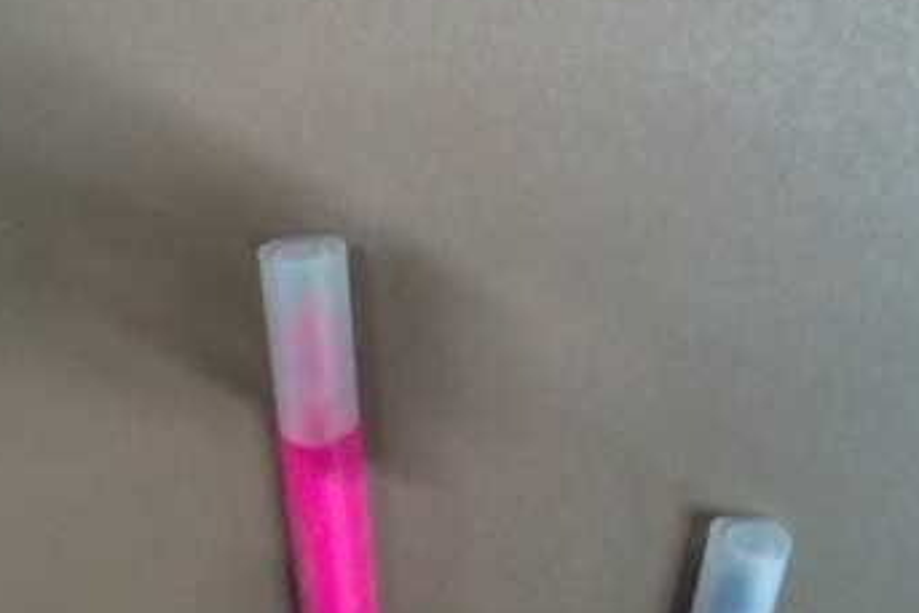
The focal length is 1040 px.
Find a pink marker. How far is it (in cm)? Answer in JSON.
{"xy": [306, 287], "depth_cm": 18.2}
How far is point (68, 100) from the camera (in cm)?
17.8
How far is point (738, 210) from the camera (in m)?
0.181
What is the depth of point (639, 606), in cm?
21.5
